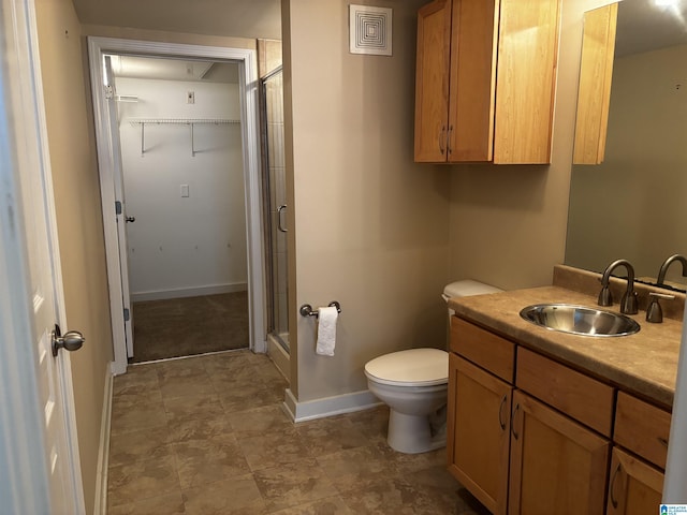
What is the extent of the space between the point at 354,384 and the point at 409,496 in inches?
33.1

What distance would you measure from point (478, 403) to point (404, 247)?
1176 mm

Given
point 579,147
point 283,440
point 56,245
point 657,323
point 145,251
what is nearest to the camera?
point 56,245

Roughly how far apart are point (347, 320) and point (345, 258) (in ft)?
1.16

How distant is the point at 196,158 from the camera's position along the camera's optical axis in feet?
17.7

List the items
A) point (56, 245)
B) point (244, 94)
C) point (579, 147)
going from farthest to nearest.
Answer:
point (244, 94) > point (579, 147) > point (56, 245)

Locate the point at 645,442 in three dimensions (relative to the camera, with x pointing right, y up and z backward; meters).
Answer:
(0.77, -0.47, -1.33)

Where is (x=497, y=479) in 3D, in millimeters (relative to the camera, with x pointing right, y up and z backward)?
(560, -805, -1890)

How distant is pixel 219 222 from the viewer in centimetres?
561

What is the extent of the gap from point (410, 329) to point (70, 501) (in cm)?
202

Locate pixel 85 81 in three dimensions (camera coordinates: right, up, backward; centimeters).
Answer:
(-158, 108, -319)

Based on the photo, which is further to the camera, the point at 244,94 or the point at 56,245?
the point at 244,94

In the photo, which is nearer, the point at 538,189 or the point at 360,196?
the point at 538,189

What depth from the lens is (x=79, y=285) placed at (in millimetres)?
2049

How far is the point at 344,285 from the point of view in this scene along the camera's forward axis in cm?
285

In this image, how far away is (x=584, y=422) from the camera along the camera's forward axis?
4.96ft

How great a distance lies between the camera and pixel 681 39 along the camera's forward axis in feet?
5.67

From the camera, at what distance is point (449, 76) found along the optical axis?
239 cm

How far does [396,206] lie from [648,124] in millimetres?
1331

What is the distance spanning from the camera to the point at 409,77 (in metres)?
2.81

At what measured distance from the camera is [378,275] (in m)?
2.93

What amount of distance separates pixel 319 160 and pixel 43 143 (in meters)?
1.46

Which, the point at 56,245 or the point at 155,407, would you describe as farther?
the point at 155,407
